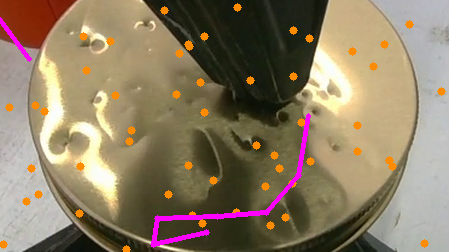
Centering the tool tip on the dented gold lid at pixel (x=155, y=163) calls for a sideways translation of 1.0 cm to the left.
